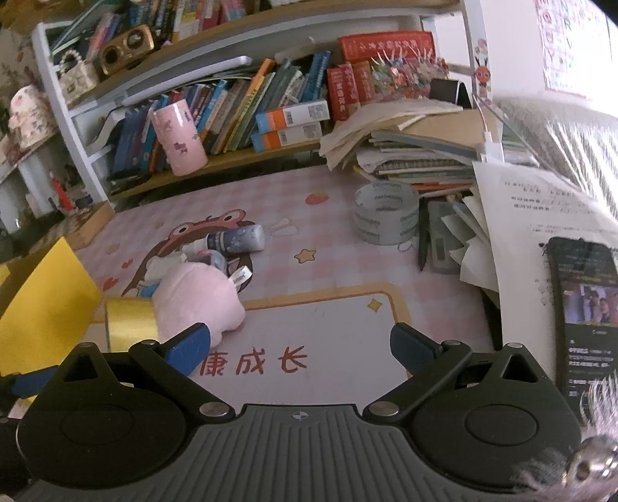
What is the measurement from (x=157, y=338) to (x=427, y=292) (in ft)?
0.789

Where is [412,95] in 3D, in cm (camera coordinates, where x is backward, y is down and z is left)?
(-47.0, -31.6, -22.2)

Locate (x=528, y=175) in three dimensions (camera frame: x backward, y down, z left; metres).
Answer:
(-0.254, -0.097, -0.275)

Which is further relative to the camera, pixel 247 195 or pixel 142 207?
pixel 142 207

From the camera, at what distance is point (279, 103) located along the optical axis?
0.553 m

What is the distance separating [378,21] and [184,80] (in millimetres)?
505

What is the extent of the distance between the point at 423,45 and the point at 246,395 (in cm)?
68.1

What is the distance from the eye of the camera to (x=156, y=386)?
65 millimetres

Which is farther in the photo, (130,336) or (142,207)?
(142,207)

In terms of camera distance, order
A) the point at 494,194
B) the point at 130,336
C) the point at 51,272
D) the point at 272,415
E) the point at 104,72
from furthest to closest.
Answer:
the point at 104,72, the point at 51,272, the point at 494,194, the point at 130,336, the point at 272,415

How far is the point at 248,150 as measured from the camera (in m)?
0.601

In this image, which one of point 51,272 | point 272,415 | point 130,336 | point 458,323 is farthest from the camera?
point 51,272

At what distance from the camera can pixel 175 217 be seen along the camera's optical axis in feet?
1.683

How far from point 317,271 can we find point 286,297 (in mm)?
47

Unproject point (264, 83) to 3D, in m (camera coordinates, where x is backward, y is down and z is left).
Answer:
(-0.529, -0.365, 0.074)

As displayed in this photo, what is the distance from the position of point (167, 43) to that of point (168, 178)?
31.8cm

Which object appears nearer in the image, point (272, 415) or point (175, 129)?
point (272, 415)

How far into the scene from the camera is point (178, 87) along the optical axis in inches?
21.22

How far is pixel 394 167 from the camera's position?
0.366 metres

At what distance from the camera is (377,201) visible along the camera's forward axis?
0.353 meters

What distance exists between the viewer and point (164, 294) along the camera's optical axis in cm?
22.2

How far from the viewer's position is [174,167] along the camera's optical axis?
22.71 inches

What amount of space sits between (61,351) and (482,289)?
48.1 cm
